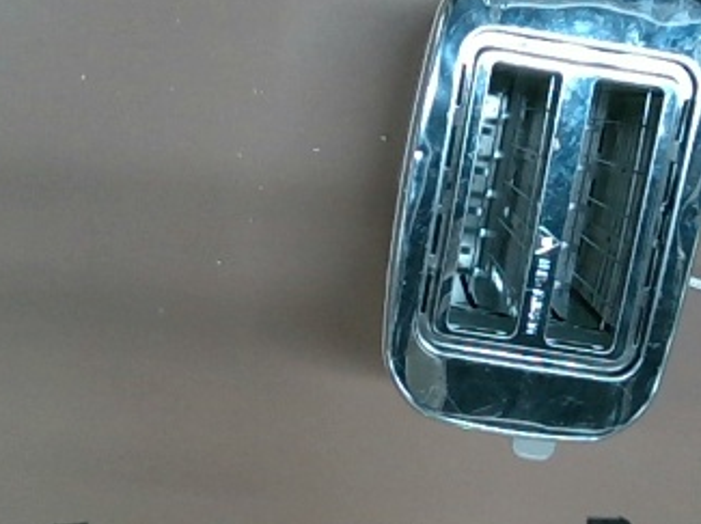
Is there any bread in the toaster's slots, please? No, there isn't.
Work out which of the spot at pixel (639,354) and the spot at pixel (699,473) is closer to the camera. The spot at pixel (639,354) is in front.
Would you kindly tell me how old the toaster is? Sorry, the photo can't show its age.
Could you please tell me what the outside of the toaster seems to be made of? It seems to be made of shiny, polished metal.
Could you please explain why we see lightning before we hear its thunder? Light travels much faster through air than sound does, so the flash reaches us first.
